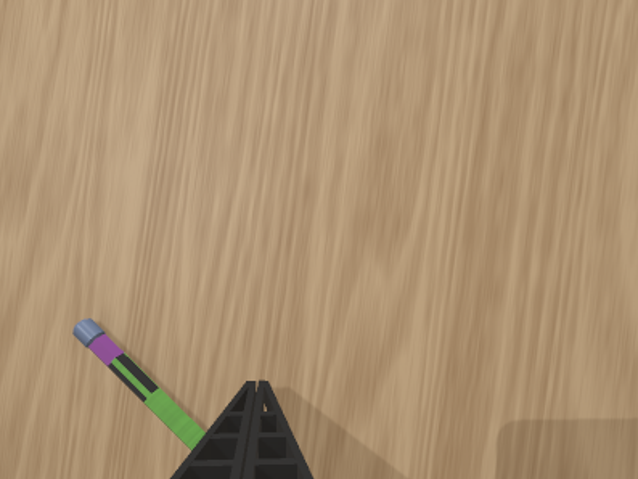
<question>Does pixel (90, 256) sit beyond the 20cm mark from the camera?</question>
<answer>No</answer>
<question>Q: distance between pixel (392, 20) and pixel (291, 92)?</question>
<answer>I'd say 4.1cm.</answer>
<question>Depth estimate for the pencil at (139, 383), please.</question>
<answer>Estimated at 13.3cm.</answer>
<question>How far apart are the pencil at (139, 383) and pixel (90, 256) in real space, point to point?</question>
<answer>Best guess: 4.9cm.</answer>
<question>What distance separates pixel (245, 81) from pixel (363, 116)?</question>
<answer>I'd say 4.3cm.</answer>
